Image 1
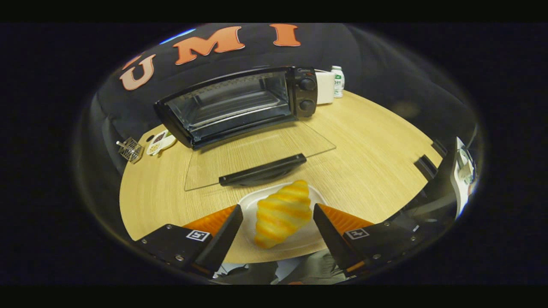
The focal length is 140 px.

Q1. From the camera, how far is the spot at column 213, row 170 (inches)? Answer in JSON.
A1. {"estimate_in": 11.4}

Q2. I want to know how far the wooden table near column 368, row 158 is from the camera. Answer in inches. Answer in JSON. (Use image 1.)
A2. {"estimate_in": 11.1}

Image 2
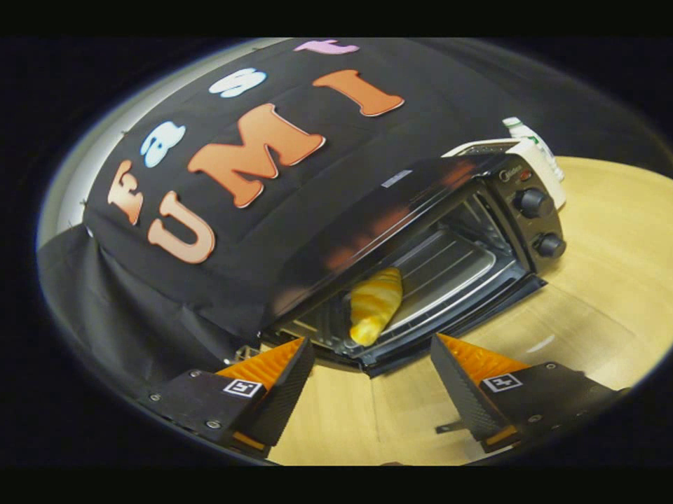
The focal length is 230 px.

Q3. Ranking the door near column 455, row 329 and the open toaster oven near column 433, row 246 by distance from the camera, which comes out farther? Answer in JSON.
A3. {"estimate": "open toaster oven"}

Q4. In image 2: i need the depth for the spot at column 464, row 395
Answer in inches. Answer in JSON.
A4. {"estimate_in": 2.8}

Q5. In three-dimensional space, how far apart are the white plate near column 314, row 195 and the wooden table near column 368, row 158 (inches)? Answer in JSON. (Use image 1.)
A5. {"estimate_in": 7.0}

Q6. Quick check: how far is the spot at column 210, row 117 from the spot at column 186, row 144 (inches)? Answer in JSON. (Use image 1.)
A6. {"estimate_in": 4.0}

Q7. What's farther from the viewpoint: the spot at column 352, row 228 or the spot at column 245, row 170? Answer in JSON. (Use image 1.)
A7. {"estimate": "spot at column 245, row 170"}

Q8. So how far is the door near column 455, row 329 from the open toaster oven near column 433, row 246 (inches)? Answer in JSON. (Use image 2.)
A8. {"estimate_in": 6.9}

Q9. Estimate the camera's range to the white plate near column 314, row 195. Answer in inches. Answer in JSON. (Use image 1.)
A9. {"estimate_in": 8.7}

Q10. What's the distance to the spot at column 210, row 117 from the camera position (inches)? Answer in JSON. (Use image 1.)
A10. {"estimate_in": 12.6}

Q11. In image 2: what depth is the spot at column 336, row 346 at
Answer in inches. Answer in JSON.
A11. {"estimate_in": 11.6}

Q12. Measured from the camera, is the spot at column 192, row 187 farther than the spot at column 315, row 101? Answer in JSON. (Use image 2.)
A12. {"estimate": true}

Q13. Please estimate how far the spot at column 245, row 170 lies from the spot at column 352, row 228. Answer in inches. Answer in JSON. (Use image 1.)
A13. {"estimate_in": 7.0}

